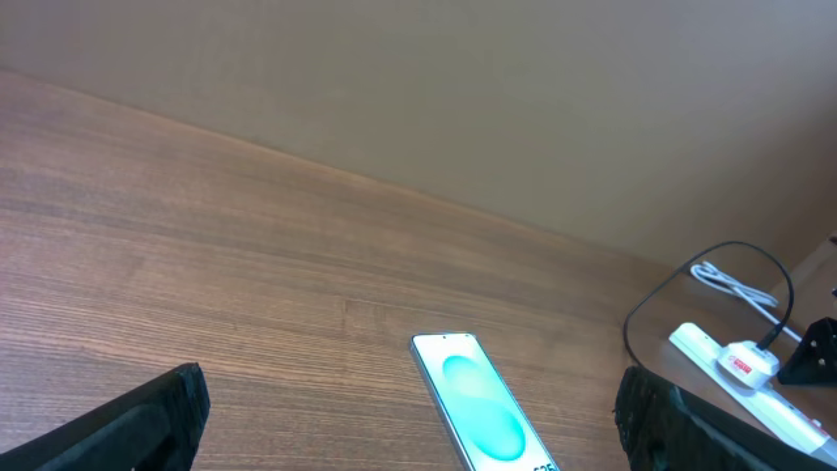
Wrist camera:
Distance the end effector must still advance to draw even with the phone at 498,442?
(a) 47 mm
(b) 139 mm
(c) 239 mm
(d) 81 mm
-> (b) 139 mm
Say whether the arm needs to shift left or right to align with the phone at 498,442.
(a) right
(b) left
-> (a) right
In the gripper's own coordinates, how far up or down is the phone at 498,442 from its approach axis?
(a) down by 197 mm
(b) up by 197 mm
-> (a) down by 197 mm
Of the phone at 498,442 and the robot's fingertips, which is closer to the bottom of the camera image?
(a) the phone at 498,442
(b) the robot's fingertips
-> (a) the phone at 498,442
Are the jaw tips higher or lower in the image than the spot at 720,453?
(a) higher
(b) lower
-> (a) higher
